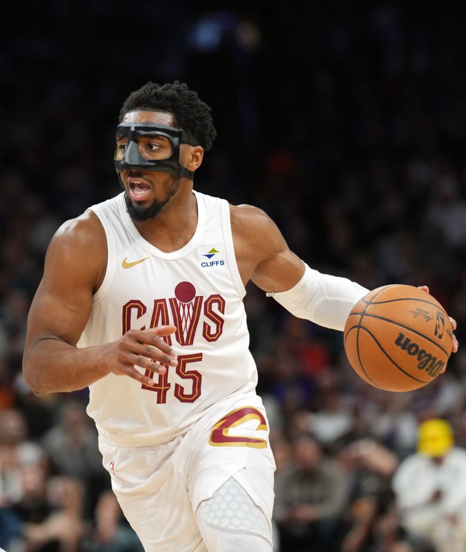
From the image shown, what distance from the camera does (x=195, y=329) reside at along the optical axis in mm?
3934

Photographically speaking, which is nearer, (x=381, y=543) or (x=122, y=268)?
(x=122, y=268)

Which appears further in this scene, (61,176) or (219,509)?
(61,176)

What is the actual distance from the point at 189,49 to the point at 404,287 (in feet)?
31.1

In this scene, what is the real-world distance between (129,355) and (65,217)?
8.30m

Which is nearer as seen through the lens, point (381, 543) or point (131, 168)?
point (131, 168)

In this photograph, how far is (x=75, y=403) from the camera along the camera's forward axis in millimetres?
8711

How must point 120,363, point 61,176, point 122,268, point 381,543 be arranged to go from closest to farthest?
point 120,363, point 122,268, point 381,543, point 61,176

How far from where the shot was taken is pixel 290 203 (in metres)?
11.4

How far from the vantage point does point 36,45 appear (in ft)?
42.6

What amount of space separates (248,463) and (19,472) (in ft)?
15.3

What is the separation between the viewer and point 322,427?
8836mm

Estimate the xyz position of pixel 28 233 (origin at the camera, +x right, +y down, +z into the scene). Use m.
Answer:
(-2.47, -0.51, 10.84)

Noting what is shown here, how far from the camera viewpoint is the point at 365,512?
775cm

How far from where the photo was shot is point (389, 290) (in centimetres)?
419

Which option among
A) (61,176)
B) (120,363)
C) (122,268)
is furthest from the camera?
(61,176)

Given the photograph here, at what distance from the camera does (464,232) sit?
10383 mm

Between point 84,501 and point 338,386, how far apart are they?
9.17 ft

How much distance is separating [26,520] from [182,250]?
4470 mm

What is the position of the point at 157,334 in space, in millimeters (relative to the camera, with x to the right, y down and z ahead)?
(-270, 209, 3207)

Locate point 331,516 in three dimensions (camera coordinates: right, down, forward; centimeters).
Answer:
(87, 212, 795)

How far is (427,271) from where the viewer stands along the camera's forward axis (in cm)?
1014

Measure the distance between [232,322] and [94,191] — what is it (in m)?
7.66
